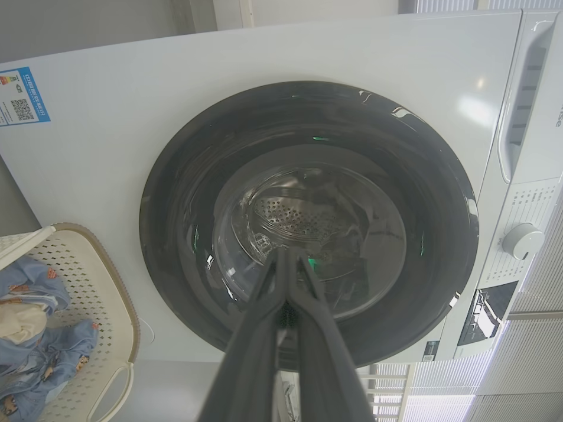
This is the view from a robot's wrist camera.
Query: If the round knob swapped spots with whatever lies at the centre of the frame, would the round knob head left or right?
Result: Left.
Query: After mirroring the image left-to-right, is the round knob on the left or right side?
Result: Left.
